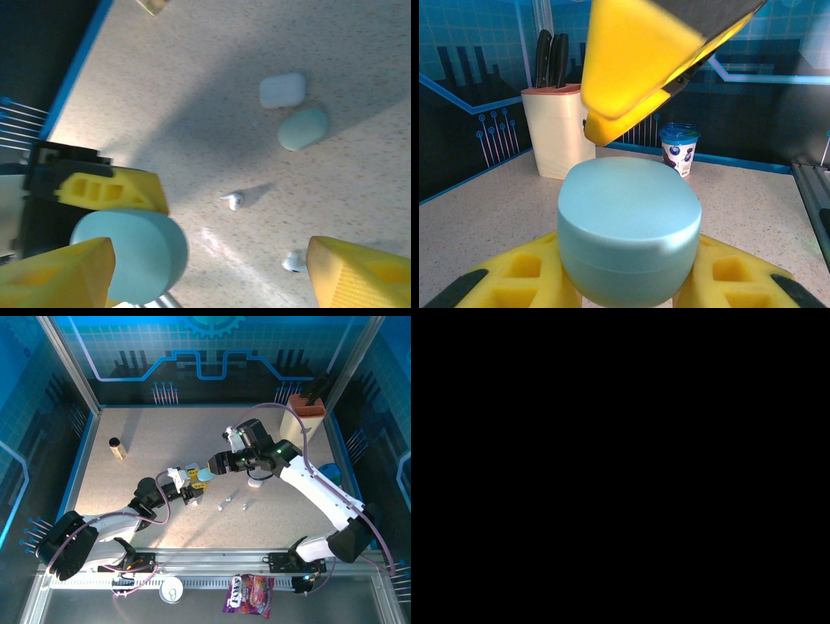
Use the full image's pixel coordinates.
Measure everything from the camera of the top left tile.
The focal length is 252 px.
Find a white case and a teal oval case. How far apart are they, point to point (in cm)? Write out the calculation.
White case: pixel (282, 90), depth ≈ 32.2 cm
Teal oval case: pixel (302, 128), depth ≈ 29.7 cm
Gap across the image ≈ 5.4 cm
Depth gap = 32.2 - 29.7 = 2.5 cm
Straight-line distance = √(gap across the image² + depth gap²) = √(5.4² + 2.5²) = 6.0 cm
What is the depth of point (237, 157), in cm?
35.9
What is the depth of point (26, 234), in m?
0.154
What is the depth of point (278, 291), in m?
0.305
